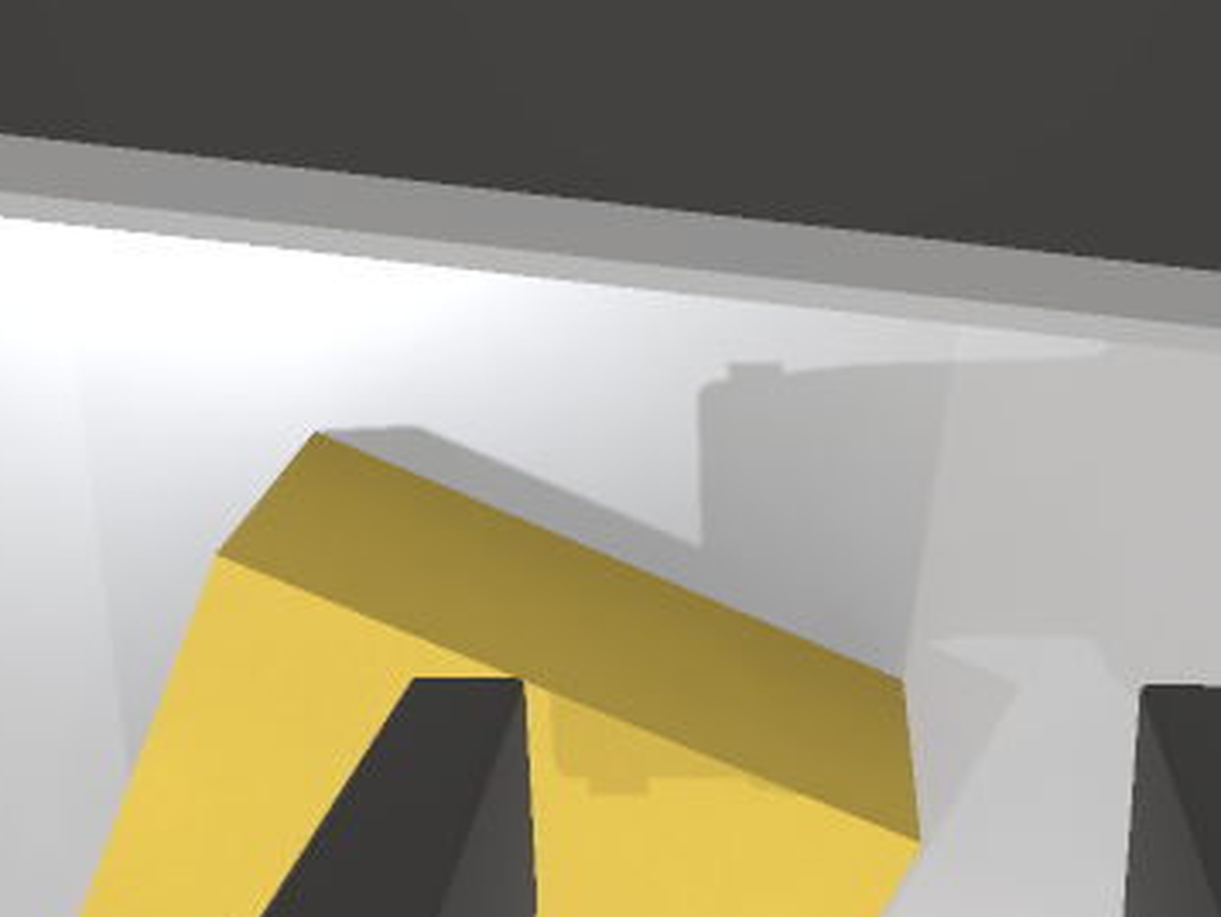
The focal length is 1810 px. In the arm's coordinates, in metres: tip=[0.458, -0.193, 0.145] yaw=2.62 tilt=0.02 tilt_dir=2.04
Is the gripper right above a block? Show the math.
Block: pixel (648, 792)
Going straight down, the gripper lands at: (823, 518)
Offset right in the image ≈ -0.015 m
Offset up in the image ≈ -0.013 m
Image right, in the arm's axes = (cos(yaw), sin(yaw)) = (cos(2.62), sin(2.62)) = (-0.867, 0.498)
Image up, in the arm's axes = (-sin(yaw), cos(yaw)) = (-0.498, -0.867)
Move = offset right × image right + offset up × image up = -0.015 × (-0.867, 0.498) + (-0.013) × (-0.498, -0.867) = (0.019, 0.004) m
New position = tip + move = (0.458, -0.193) + (0.019, 0.004) = (0.477, -0.189) m
Distance to move = √(0.019² + 0.004²) = 0.019 m
Lined up (within 0.02 m)? 0.019 < 0.02, so yes
